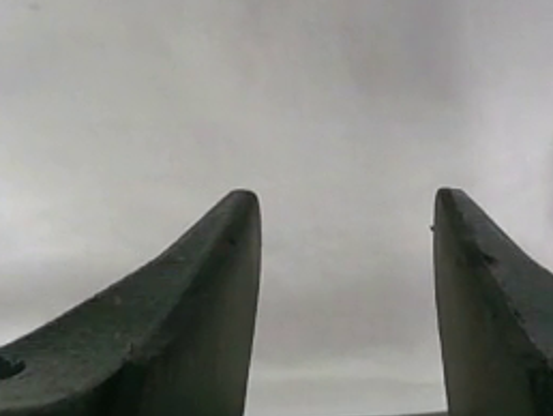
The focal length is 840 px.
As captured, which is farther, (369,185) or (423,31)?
(369,185)

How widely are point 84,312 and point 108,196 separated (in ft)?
0.491

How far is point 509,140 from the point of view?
0.206 meters

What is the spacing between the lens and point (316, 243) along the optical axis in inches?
9.13

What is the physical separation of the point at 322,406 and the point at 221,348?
15.7cm

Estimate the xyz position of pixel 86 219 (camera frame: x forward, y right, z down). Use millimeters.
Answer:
(248, -53, 3)

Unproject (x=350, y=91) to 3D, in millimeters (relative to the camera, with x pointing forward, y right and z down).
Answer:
(211, 19, -30)

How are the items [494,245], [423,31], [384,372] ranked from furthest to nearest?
[384,372], [423,31], [494,245]

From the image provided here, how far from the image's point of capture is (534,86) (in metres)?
0.197

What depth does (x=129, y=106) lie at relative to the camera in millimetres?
225

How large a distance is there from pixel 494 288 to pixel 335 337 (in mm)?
147

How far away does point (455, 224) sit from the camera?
12.4cm

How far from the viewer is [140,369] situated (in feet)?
0.253

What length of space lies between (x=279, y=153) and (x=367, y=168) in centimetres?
2.4

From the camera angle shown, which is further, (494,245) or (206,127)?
(206,127)

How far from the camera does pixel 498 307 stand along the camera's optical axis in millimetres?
92

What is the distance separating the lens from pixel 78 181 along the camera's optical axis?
0.793 feet

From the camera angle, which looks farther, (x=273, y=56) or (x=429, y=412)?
(x=429, y=412)

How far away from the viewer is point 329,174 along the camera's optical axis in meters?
0.222

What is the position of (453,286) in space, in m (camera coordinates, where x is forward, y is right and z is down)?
(0.117, 0.025, 0.011)

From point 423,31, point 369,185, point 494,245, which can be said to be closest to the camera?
point 494,245

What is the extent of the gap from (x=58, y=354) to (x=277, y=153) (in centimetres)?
14.5
